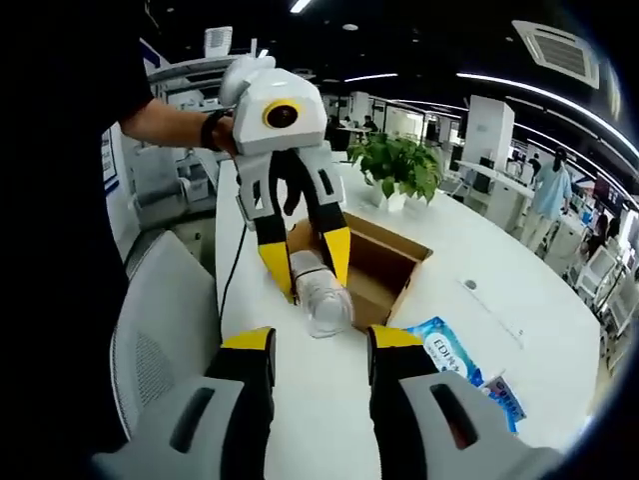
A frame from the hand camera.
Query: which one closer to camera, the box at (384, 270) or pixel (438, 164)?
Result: box at (384, 270)
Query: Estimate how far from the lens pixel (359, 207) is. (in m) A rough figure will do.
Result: 0.81
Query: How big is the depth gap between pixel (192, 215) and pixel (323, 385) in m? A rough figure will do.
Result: 2.01
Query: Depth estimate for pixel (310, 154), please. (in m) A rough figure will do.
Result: 0.17
